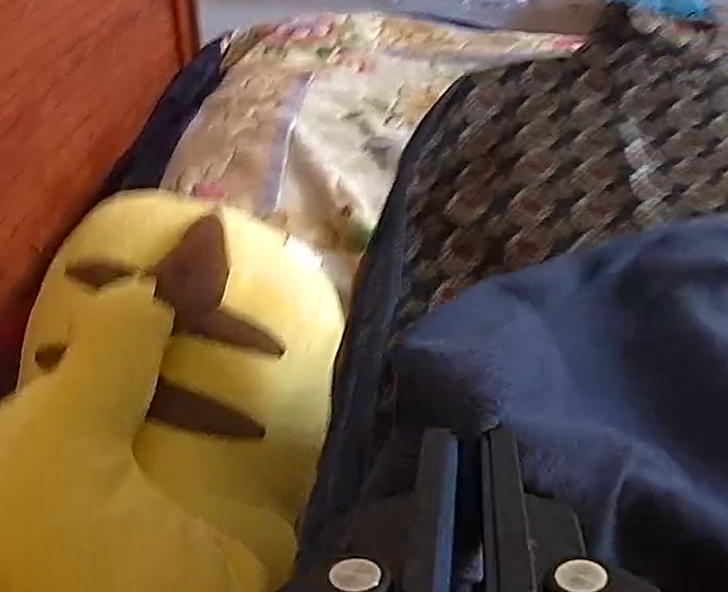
pixel [537, 313] observed depth:
18.1 cm
pixel [286, 127] observed depth:
88.7 cm
pixel [140, 494] observed depth:
30.0 cm
pixel [572, 461] observed depth:
13.8 cm
pixel [180, 472] observed depth:
33.5 cm
